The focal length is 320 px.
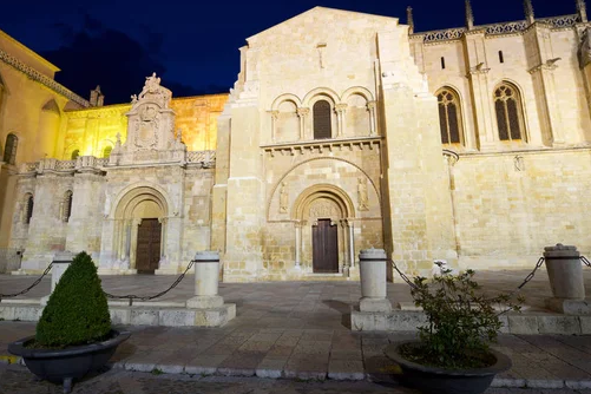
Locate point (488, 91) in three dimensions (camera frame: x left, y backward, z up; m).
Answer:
(-11.30, -18.40, 6.18)

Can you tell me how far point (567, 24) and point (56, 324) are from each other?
26.9 metres

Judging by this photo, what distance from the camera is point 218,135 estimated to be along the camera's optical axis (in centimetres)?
1613

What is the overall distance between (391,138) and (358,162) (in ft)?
6.14

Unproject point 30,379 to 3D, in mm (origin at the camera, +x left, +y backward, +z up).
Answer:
(3386, -4053, -2323)

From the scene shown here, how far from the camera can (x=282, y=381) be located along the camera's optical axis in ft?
12.5

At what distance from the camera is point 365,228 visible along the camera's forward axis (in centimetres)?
1430

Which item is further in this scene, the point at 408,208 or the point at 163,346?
the point at 408,208

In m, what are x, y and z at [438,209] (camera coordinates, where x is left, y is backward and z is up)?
(-6.02, -13.35, -0.51)

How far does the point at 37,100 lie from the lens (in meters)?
23.2

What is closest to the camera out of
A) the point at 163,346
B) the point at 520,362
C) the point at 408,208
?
the point at 520,362

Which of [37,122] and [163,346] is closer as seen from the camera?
[163,346]

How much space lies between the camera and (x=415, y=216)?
42.4ft

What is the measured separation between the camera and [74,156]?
24495mm

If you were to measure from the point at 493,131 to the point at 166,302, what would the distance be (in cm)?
1896

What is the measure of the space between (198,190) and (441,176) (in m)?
12.6

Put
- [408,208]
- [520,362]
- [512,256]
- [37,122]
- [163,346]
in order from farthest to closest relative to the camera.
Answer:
[37,122], [512,256], [408,208], [163,346], [520,362]

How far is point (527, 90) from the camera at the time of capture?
1839 centimetres

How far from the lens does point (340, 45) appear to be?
16101 mm

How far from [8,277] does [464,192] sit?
2464 cm

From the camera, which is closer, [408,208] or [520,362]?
[520,362]

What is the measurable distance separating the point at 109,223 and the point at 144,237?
2015 millimetres

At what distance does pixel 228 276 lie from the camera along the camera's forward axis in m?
14.0
